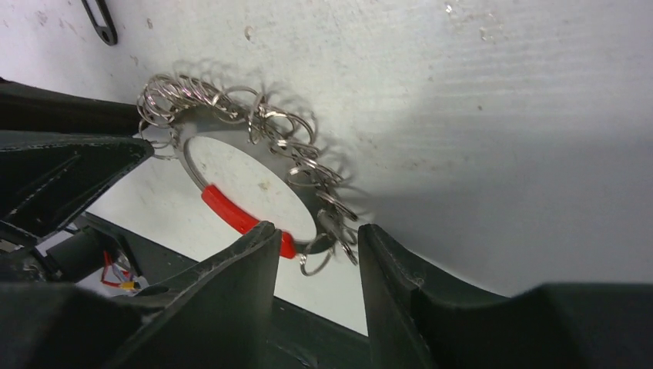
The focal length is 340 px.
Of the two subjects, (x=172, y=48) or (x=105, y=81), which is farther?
(x=105, y=81)

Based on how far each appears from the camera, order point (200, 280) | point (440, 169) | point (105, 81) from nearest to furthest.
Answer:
point (200, 280) < point (440, 169) < point (105, 81)

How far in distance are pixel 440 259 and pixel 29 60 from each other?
0.416m

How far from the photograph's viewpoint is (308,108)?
141 millimetres

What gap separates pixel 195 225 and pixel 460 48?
9.58 inches

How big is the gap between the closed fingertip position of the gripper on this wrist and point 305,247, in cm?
4.7

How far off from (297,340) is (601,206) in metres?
0.232

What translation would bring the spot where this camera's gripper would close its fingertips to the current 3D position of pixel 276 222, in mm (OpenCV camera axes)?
(-25, 5, 51)

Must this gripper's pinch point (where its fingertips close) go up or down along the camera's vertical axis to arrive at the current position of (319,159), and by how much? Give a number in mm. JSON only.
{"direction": "up", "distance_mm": 29}

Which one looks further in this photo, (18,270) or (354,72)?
(18,270)

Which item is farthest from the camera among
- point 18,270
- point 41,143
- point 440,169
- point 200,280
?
point 18,270

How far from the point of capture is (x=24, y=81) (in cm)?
37.3

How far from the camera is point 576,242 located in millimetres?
102

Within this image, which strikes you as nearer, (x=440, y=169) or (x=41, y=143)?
(x=440, y=169)

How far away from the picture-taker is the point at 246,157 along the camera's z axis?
186 millimetres

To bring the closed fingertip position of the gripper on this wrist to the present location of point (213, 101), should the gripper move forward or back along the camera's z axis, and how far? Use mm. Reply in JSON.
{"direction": "forward", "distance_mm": 28}

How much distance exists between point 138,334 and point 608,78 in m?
0.109

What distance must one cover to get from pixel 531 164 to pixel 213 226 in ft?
0.715

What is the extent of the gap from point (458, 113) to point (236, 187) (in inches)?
5.64

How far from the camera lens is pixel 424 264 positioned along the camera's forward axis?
0.291 feet

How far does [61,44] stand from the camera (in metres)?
0.263

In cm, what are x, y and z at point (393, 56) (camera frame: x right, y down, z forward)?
(2.2, -4.2, 10.8)

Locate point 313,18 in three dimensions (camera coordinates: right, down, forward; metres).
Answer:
(-0.004, -0.059, 0.119)

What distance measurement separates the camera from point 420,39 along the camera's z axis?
0.101m

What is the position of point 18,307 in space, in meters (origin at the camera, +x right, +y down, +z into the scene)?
(-0.030, 0.012, 0.032)

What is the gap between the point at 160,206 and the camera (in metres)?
0.305

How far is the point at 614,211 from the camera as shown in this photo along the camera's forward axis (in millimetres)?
92
